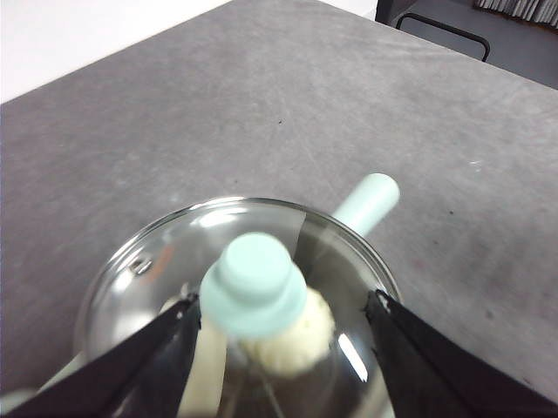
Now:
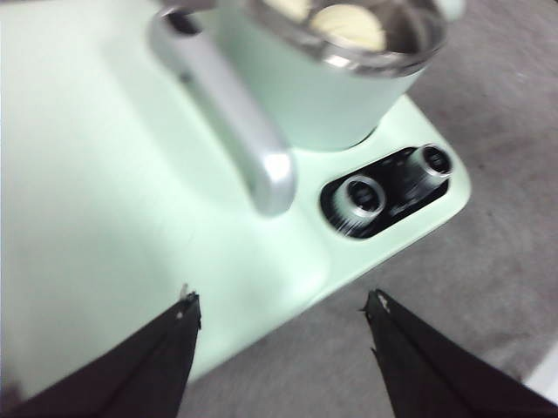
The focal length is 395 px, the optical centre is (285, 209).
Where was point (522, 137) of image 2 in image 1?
[514, 243]
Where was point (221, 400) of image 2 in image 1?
out of view
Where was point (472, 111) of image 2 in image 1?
[449, 241]
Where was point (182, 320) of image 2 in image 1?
on the gripper
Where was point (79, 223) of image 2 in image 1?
out of view
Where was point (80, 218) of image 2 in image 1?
out of view
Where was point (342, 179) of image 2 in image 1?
out of view
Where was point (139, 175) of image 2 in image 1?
out of view
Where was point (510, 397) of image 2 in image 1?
on the gripper
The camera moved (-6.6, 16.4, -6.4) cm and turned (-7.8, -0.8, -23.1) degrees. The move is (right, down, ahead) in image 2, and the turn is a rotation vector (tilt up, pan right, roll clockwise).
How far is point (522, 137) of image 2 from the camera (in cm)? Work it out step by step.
In image 1: (514, 243)
Lens distortion: small
Corrected for the turn = (514, 243) rotated by (7.8, 0.8, 23.1) degrees = (496, 278)
Disparity in y = 278 - 137 = 141 px
Pixels from centre = 278 - 209 = 69 px
Depth = (focal length · move down - pixels from centre · move ahead) / disparity = (395 · 16.4 - 69 · (-6.4)) / 141 = (6478 - (-441.6)) / 141 = 6919.6 / 141 = 49.1 cm
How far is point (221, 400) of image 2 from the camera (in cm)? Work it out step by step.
In image 1: out of view, so can't triangulate
Estimated depth ≈ 26.1 cm
